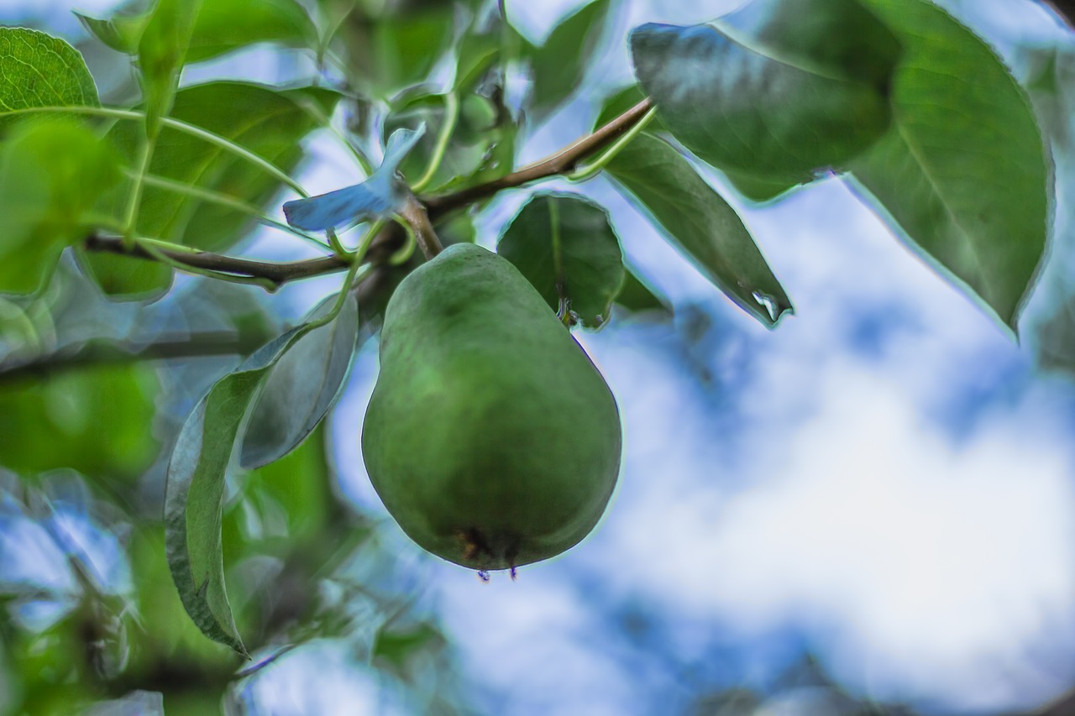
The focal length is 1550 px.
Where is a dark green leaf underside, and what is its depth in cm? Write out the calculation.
Pixel: (567, 253)
Edge pixels: (526, 204), (610, 310)
Apparent size = √((610 − 526)² + (310 − 204)²) = 135 px
Real size ≈ 4.0 cm
Depth = focal length × real size / apparent size = 1550 × 4.0 / 135 = 45.9 cm
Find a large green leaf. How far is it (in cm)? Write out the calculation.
Pixel: (207, 489)
Edge pixels: (194, 621), (261, 347)
Apparent size = √((261 − 194)² + (621 − 347)²) = 282 px
Real size ≈ 6.8 cm
Depth = focal length × real size / apparent size = 1550 × 6.8 / 282 = 37.4 cm
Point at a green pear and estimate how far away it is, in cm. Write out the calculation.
Pixel: (488, 418)
Edge pixels: (443, 253), (527, 563)
Apparent size = √((527 − 443)² + (563 − 253)²) = 321 px
Real size ≈ 7.5 cm
Depth = focal length × real size / apparent size = 1550 × 7.5 / 321 = 36.2 cm
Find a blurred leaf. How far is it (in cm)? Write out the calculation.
Pixel: (699, 226)
Edge pixels: (628, 144), (780, 314)
Apparent size = √((780 − 628)² + (314 − 144)²) = 228 px
Real size ≈ 6.3 cm
Depth = focal length × real size / apparent size = 1550 × 6.3 / 228 = 42.8 cm
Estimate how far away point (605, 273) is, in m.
0.459
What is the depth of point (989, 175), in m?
0.408
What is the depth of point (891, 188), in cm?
42.4
